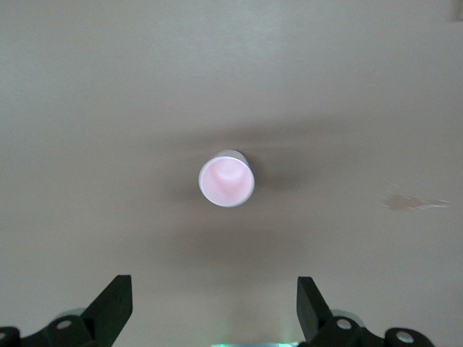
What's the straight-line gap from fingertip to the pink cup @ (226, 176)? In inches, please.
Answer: 12.1
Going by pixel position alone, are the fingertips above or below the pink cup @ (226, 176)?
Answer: below
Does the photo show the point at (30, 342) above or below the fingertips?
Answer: below
